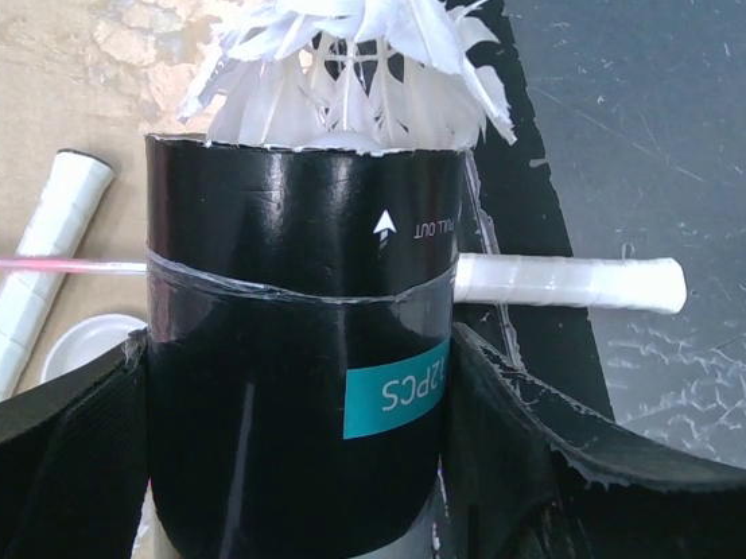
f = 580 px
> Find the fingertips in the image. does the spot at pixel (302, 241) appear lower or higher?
higher
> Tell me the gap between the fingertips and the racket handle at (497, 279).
6.8 inches
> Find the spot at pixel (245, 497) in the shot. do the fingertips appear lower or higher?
higher
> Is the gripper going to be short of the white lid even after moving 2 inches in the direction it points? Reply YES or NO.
YES
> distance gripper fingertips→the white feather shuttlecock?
2.9 inches
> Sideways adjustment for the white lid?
left by 4.7 inches
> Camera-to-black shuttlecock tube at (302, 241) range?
3.6 inches
